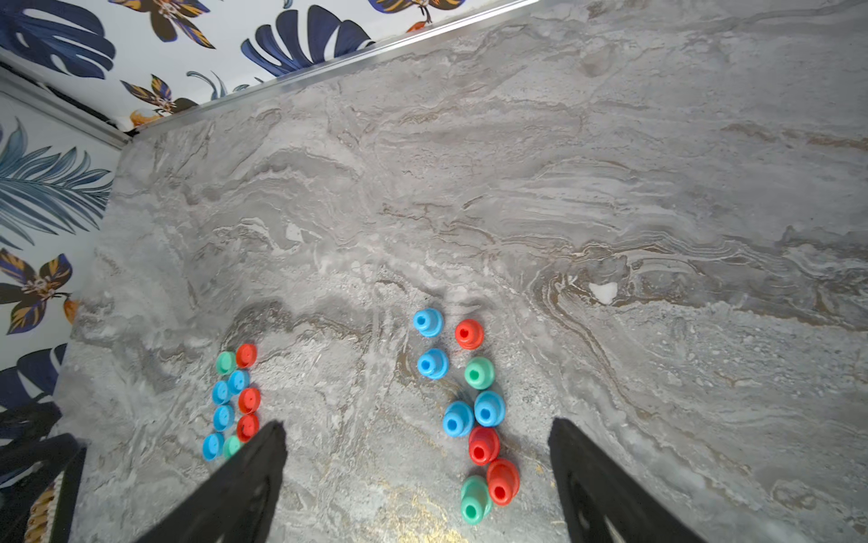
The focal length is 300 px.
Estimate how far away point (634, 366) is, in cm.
24.4
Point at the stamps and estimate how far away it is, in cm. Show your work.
Pixel: (458, 417)
Edge pixels: (458, 401), (458, 436)
Apparent size = 436 - 401 = 35 px
True size ≈ 2.8 cm
Depth = focal length · true size / apparent size = 300 · 2.8 / 35 = 24.0 cm
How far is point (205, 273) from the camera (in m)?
0.433
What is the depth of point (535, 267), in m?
0.288
